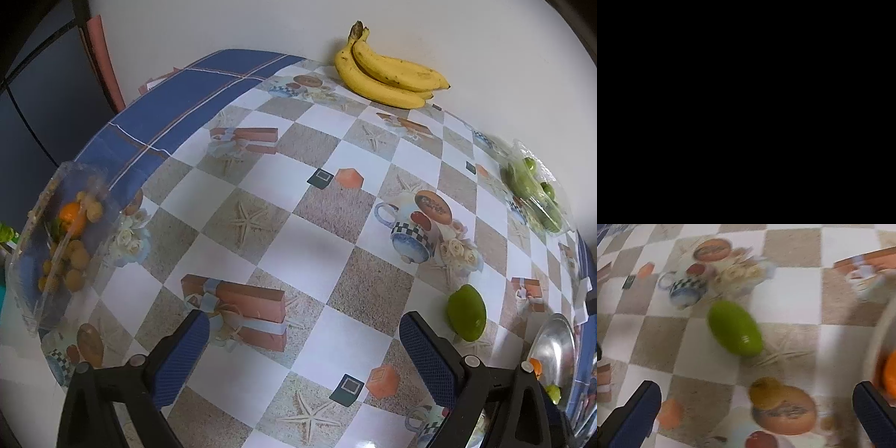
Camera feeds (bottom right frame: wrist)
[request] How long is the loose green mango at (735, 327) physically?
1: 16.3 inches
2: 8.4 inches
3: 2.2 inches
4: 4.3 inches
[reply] 3: 2.2 inches
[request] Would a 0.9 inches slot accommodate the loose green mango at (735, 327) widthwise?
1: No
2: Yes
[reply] 1: No
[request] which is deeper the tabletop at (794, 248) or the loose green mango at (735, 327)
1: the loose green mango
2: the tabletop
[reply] 2: the tabletop
